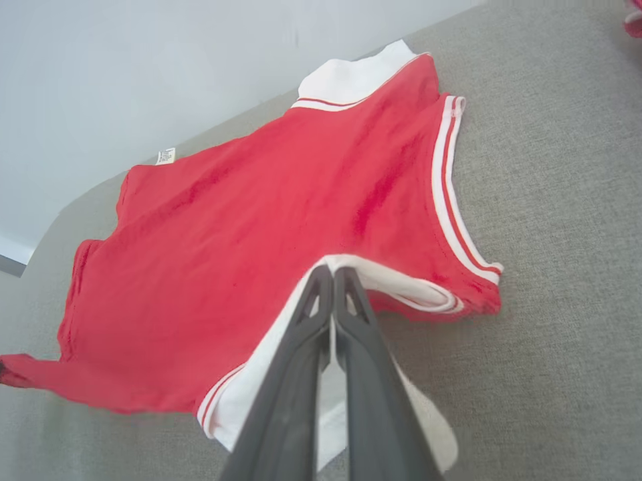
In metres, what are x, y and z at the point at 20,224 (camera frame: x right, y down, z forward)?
(-0.821, -0.042, 0.936)

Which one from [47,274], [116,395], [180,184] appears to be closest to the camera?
[116,395]

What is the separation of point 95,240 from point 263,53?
1.283 ft

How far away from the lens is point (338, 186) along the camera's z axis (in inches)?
10.67

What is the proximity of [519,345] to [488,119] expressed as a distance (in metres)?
0.171

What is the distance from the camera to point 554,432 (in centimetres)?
14.2

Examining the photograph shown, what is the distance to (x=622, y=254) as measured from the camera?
161mm

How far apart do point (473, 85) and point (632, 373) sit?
0.782ft

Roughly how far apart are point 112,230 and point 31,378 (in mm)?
196

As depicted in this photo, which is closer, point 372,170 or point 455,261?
point 455,261

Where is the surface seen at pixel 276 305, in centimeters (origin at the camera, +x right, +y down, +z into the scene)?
(-3.3, 4.8, 24.5)

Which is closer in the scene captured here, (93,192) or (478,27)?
(478,27)

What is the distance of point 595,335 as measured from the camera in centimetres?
15.1

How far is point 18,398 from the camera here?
357 mm

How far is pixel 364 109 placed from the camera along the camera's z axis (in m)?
0.293

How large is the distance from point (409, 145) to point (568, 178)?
11.2 cm

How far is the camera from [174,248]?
13.12 inches

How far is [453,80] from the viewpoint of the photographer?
0.954 feet

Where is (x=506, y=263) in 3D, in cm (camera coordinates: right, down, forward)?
(11.1, 1.3, 18.8)

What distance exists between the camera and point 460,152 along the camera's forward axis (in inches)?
9.51

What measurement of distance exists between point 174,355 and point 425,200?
23.5 cm

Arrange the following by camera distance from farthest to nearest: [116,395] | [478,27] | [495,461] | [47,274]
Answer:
[47,274]
[478,27]
[116,395]
[495,461]

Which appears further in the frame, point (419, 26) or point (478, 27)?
point (419, 26)
